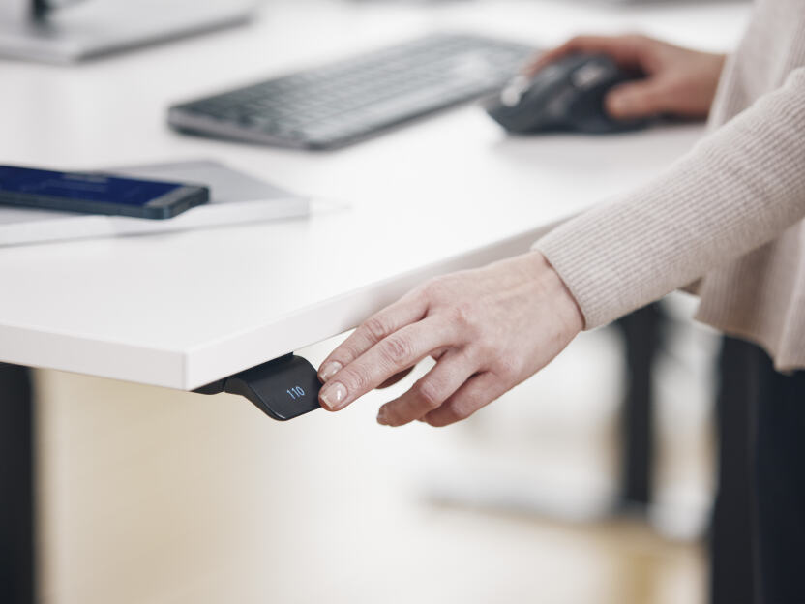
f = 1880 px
Of the black computer mouse and the black desk controller, the lower depth value goes to the black desk controller.
The nearer to the camera, of the black keyboard and the black desk leg at (639, 407), is the black keyboard.
